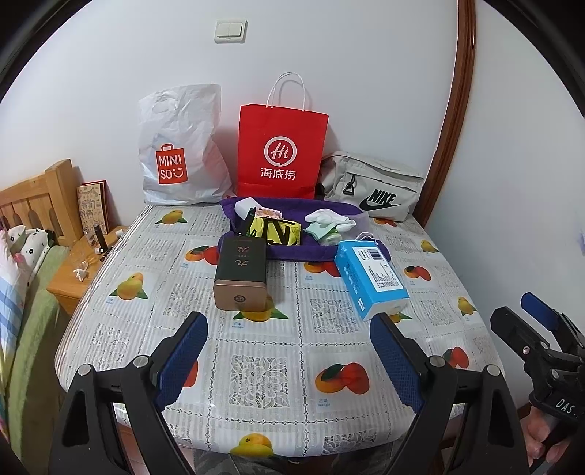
Q1. Next, the distance between the NIKE pouch at (372, 186) and the dark box at (242, 274).
A1. around 48.3 centimeters

Q2. Depth order question: does the MINISO bag at (179, 146) come after the dark box at (242, 274) going away from the camera?
A2. yes

Q3. Camera-to-table at (256, 364) range?
A3. around 28.7 centimeters

Q4. Work out whether the point at (284, 394) or the red Hi bag at (282, 149) is the more distant one.
A4. the red Hi bag at (282, 149)

Q5. Tell me the distance from the viewpoint to the purple towel at (311, 252).
A5. around 45.1 centimeters

Q6. The point at (268, 361) — depth?
A6. around 29.4 centimeters

Q7. Could you estimate how far the NIKE pouch at (372, 186) is from the camera?
A7. around 61.3 centimeters

